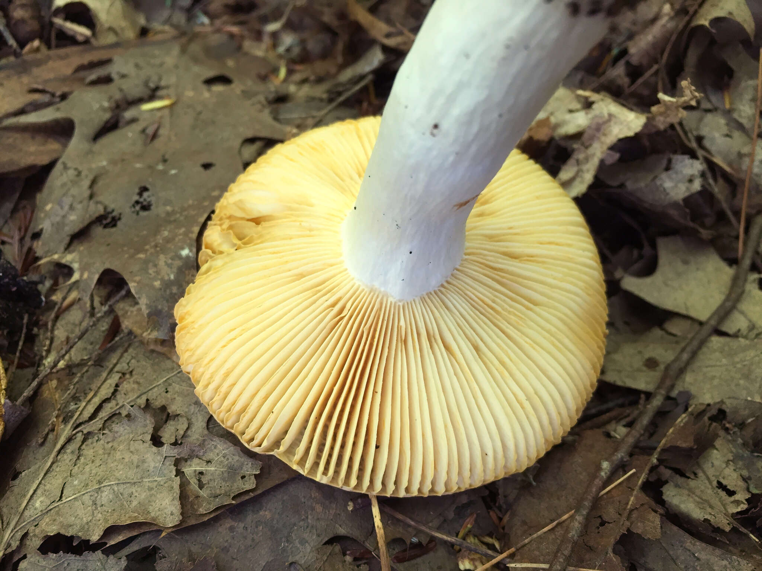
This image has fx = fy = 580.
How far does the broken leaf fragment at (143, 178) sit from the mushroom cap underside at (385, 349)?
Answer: 8.5 cm
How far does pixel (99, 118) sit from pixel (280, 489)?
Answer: 11.1 cm
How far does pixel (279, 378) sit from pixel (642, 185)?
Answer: 10.5 cm
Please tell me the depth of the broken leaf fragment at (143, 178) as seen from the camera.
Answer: 14.9 cm
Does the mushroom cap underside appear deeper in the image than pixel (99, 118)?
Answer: no
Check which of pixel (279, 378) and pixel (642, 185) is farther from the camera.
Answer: pixel (642, 185)
